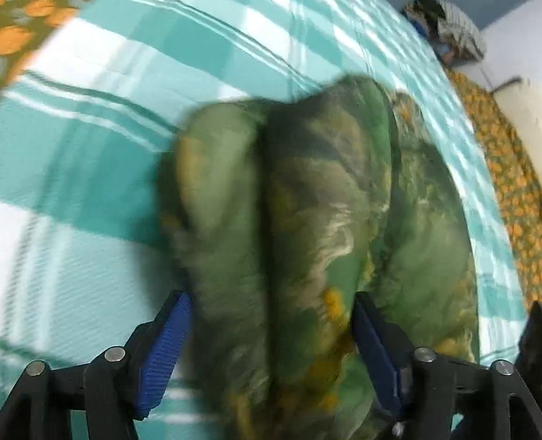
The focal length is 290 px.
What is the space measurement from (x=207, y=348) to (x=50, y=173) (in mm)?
138

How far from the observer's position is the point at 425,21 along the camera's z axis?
168.3cm

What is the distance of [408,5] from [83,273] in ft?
8.370

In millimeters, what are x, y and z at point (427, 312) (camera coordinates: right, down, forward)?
(112, 66, 180)

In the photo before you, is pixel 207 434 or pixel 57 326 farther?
pixel 207 434

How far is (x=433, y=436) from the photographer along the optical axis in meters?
0.043

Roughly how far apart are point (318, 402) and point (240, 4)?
43.5 centimetres

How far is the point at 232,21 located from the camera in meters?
0.290

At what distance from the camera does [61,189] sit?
0.139 meters

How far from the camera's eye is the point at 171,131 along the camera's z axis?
19.8cm

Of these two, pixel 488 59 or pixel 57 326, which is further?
pixel 488 59

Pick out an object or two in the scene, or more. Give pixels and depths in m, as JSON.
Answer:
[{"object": "teal plaid bedspread", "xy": [80, 144], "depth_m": 0.153}, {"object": "green garment", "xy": [317, 209], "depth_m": 0.142}]

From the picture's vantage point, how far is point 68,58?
0.159 m

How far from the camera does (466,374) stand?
66 mm

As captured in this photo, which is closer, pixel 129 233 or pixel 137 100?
pixel 129 233

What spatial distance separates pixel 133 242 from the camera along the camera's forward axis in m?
0.157

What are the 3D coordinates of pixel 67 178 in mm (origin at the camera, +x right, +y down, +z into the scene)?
(-122, -25, 143)

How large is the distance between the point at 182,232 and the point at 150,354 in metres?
0.083
